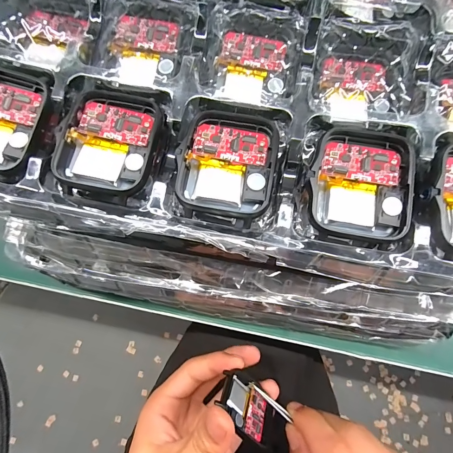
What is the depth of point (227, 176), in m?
0.117
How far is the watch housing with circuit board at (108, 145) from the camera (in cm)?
12.4
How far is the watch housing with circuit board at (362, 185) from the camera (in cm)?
11.8
